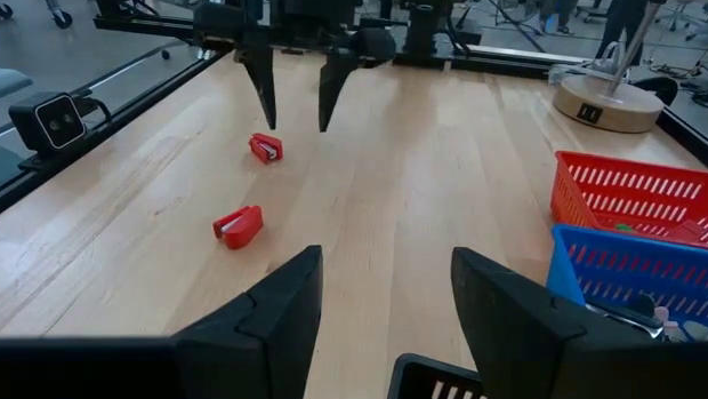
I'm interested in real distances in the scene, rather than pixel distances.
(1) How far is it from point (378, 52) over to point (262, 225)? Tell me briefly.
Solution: My estimate is 20.1 cm.
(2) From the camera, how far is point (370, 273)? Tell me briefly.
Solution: 28.0 cm from the camera.
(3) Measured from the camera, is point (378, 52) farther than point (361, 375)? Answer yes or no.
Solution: Yes.
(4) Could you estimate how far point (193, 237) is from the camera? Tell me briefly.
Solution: It's 29.6 cm away.
